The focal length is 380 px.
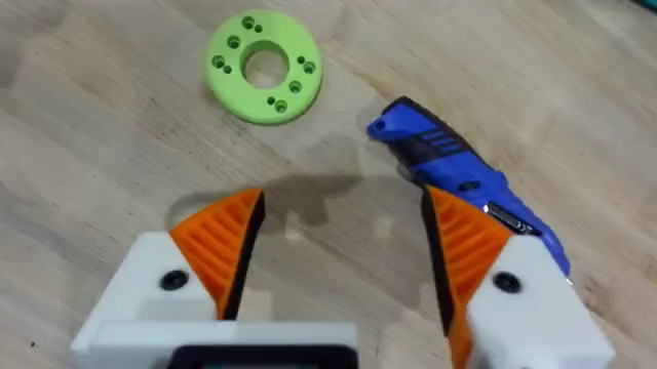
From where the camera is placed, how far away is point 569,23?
348 mm

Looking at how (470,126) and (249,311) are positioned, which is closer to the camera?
(249,311)

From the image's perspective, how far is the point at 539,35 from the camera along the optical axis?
0.344 metres

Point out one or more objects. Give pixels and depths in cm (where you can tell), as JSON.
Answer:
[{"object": "utility knife", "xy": [462, 179], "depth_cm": 29.1}, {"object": "green ring", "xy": [265, 68]}]

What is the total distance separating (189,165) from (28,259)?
0.137m

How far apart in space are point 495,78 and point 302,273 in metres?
0.241

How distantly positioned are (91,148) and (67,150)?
0.058 feet

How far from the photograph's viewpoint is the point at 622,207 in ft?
1.150

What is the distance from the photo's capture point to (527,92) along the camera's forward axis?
0.340 m

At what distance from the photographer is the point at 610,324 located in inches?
13.63

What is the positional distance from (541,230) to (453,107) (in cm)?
12.5

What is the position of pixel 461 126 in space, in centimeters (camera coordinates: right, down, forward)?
(11.3, -4.6, 33.1)

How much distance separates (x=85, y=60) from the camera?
29.1 centimetres

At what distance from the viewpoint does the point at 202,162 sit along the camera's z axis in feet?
0.987

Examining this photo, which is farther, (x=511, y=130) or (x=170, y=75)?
(x=511, y=130)

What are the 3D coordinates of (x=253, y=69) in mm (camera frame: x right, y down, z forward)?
(-65, -90, 307)

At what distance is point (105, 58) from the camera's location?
0.961ft
